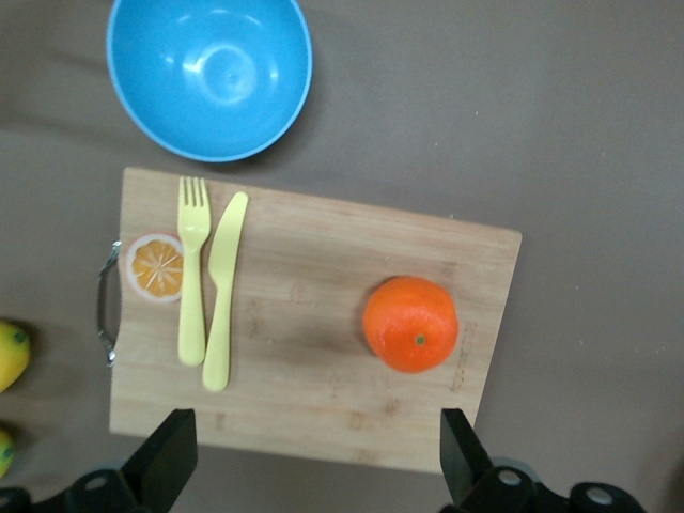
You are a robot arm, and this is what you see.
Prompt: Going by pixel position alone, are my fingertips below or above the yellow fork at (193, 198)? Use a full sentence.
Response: In the image, the fingertips are below the yellow fork at (193, 198).

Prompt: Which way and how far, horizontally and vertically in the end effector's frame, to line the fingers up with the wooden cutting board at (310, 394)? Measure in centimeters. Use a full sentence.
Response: To center the wooden cutting board at (310, 394) on the tool axis, the gripper moves 2.2 centimeters left and 7.6 centimeters down.

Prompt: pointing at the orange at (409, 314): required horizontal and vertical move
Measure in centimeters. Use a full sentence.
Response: To line the gripper up with the orange at (409, 314), it should move 5.7 centimeters right and 1.1 centimeters up.

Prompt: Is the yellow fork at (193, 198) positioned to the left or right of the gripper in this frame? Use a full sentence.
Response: Measured against the claw, the yellow fork lies left.

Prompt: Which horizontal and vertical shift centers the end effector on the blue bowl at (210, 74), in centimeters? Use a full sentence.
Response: The gripper is lined up with the blue bowl once it moves 9.4 centimeters left and 19.2 centimeters up.

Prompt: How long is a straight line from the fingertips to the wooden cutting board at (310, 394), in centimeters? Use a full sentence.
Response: The Euclidean distance from the gripper fingertips to the wooden cutting board is 21.7 centimeters.

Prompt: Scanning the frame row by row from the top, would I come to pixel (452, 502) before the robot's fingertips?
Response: No.

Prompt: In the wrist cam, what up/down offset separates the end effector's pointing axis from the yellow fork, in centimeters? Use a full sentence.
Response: The vertical component of the yellow fork's offset from the gripper axis, in the wrist image, is 9.8 centimeters up.

